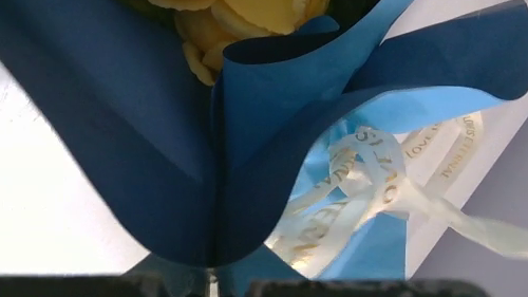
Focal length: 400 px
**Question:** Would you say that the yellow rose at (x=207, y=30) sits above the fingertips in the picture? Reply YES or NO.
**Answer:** YES.

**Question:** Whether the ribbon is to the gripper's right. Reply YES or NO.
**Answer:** YES

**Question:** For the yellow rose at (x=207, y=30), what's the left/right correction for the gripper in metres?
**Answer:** It's 0.003m left.

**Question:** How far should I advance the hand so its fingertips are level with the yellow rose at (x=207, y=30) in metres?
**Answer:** Close to 0.024m.

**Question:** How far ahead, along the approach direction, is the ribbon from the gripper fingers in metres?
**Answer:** 0.028m.

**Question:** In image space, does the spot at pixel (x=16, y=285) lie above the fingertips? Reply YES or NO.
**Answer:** NO.

